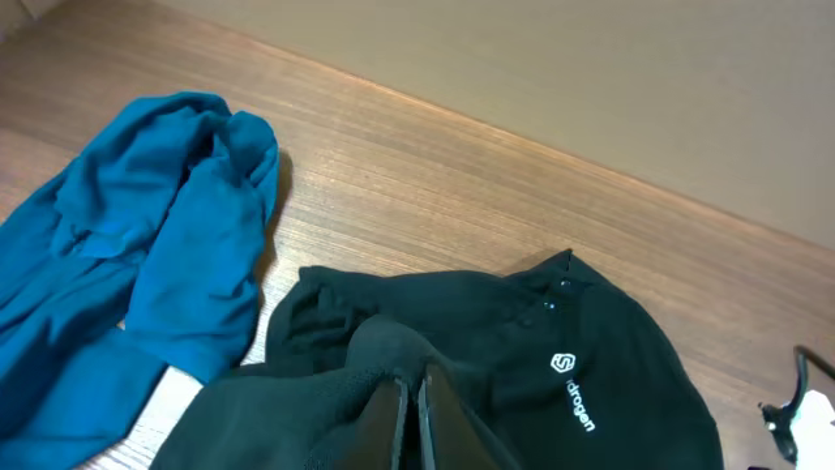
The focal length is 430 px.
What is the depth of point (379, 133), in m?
0.56
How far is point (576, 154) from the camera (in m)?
0.59
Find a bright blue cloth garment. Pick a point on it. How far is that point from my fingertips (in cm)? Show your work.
Where the fingertips would meet: pixel (414, 385), depth ≈ 9.5 cm
Bright blue cloth garment: pixel (132, 242), depth ≈ 39.3 cm
Forward = object depth − fingertip depth = 39.3 − 9.5 = 29.8 cm
Right of the fingertips ≈ -26.7 cm
Down from the fingertips ≈ -2.7 cm
Total distance = √(forward² + right² + down²) = √(29.8² + (-26.7)² + (-2.7)²) = 40.1 cm
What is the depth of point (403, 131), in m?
0.57
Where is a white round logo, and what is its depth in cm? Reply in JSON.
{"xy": [564, 359], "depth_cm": 40.7}
